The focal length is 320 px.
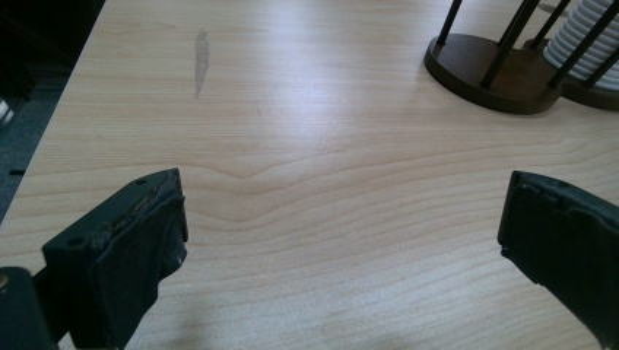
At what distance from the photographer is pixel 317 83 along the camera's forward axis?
21.9 cm

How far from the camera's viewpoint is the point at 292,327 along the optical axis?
0.109m

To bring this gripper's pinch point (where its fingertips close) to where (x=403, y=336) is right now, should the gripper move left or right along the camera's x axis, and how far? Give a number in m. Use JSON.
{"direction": "right", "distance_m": 0.024}

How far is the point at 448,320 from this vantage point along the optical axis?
0.119m

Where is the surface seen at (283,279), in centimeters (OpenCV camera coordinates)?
(-1.0, 4.0, 12.1)

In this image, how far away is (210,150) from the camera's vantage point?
0.160m

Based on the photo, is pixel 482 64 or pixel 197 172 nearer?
pixel 197 172

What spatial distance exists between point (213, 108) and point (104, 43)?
103mm

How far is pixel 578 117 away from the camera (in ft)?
0.798

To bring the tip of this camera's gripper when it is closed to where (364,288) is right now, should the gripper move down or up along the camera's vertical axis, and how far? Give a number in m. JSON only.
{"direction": "down", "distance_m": 0.042}

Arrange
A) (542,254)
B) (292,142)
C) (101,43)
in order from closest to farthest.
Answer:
(542,254) → (292,142) → (101,43)

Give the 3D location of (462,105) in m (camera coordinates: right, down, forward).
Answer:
(0.110, -0.050, 0.228)

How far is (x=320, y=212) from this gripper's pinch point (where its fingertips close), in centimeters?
3.6

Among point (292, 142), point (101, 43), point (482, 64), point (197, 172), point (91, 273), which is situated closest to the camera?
point (91, 273)

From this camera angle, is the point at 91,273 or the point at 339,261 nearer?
the point at 91,273

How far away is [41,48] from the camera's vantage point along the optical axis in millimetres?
1052

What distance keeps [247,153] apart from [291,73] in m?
0.087

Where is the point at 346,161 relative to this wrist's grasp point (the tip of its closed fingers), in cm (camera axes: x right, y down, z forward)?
(1.0, -1.0, 5.9)

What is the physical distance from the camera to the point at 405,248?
13.8 cm

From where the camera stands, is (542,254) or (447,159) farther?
(447,159)

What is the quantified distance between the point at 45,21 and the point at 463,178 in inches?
53.79

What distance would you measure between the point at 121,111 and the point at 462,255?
0.185 meters

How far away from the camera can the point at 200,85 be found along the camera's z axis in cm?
19.7

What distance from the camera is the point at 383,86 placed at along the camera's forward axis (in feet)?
0.752

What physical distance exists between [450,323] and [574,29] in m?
0.276

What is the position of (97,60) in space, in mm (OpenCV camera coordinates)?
(-134, -73, 199)

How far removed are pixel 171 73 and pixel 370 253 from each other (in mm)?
165
